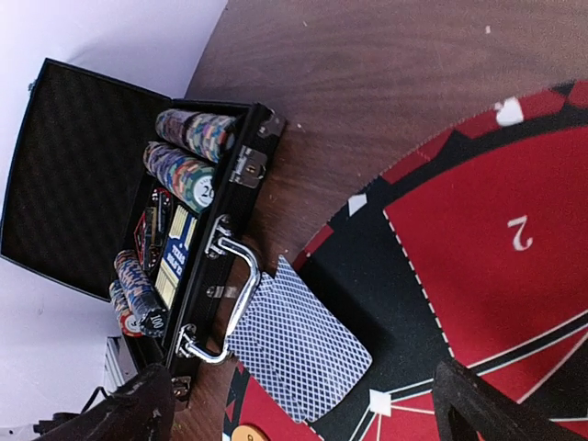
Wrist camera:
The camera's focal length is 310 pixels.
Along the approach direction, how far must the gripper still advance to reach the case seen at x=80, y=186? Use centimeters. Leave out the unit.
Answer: 27.5
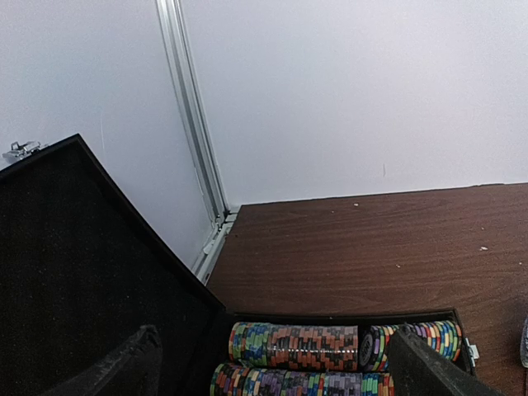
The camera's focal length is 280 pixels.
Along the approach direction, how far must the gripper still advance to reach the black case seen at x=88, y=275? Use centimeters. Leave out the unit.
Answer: 6.4
